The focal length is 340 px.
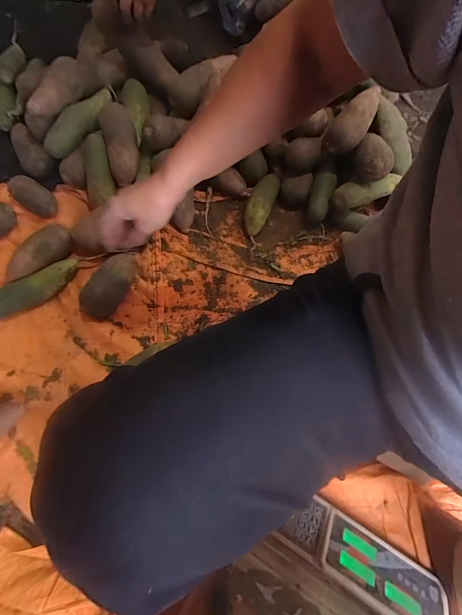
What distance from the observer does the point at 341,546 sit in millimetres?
503

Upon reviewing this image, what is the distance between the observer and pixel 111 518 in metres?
0.18

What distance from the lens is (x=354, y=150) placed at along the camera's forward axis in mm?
677

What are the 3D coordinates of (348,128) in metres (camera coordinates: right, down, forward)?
(0.231, -0.353, 0.659)

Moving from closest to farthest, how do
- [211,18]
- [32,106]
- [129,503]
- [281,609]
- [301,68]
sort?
[129,503] < [301,68] < [281,609] < [32,106] < [211,18]

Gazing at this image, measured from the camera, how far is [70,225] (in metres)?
0.75

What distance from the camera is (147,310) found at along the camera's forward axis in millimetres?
686

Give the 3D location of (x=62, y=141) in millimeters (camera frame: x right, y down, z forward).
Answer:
(-349, -345, 705)

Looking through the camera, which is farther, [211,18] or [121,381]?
[211,18]

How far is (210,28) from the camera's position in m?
1.06

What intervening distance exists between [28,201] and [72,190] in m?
0.10

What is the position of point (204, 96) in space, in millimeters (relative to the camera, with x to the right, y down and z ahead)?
(-54, -433, 690)

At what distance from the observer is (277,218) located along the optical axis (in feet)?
2.54

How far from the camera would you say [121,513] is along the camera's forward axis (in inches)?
7.04

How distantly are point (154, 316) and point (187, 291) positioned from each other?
0.279 feet

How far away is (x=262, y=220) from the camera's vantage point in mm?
734

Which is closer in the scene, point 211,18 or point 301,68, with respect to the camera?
point 301,68

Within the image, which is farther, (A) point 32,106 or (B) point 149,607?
(A) point 32,106

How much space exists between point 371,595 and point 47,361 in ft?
2.08

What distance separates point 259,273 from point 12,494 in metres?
0.58

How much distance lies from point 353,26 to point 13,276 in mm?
683

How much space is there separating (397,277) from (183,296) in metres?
0.49

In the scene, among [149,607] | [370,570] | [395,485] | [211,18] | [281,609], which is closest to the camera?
[149,607]
